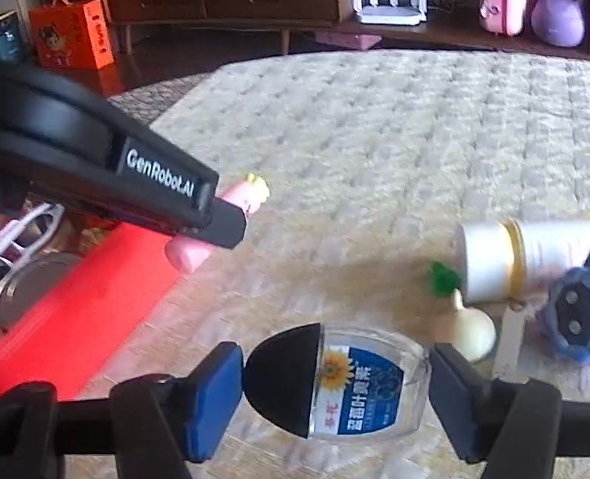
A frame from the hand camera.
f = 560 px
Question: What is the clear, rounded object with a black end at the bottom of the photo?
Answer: It is a small clear plastic container with a black cap.

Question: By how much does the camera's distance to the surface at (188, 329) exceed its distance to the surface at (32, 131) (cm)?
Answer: Roughly 21.9 cm.

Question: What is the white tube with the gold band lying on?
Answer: A pale, textured cloth surface

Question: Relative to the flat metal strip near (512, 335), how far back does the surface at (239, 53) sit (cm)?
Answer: Roughly 183.8 cm.

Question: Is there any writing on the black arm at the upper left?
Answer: Yes, there is.

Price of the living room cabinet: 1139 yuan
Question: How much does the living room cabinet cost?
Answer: 1139 yuan

